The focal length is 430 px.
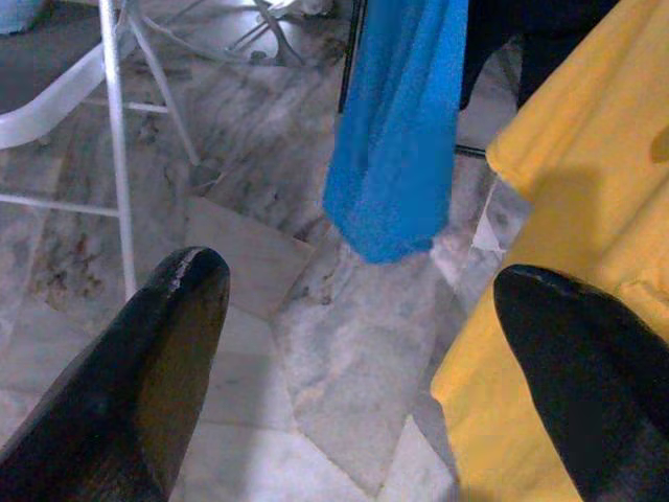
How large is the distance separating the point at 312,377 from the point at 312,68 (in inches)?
36.76

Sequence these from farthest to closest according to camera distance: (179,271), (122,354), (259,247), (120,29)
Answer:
(259,247)
(120,29)
(179,271)
(122,354)

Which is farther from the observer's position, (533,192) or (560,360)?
(533,192)

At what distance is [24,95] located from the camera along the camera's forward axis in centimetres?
51.6

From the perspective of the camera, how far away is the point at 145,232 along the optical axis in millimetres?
889

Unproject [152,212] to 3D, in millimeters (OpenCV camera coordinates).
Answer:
(-405, -81, 920)

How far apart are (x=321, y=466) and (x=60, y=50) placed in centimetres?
71.5

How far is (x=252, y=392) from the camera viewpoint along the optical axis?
28.43 inches

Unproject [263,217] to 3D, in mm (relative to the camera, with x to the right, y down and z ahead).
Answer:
(-166, -73, 938)

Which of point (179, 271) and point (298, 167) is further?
point (298, 167)

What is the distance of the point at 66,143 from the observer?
101.0cm

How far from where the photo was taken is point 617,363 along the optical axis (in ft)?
0.211

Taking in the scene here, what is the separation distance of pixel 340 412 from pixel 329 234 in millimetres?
370

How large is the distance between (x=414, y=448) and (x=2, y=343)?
0.721 meters

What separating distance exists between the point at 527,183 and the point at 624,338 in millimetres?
413

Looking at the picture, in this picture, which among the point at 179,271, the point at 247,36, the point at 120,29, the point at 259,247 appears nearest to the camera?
the point at 179,271

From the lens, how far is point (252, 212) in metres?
0.941

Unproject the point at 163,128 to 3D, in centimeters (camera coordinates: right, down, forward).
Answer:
(-44.5, -30.9, 107.6)

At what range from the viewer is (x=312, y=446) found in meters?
0.683

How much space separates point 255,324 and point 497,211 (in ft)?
1.990

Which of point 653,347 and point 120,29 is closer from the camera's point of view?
point 653,347

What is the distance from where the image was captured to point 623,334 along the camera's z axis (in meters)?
0.068

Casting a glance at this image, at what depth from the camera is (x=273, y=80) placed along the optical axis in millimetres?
1235
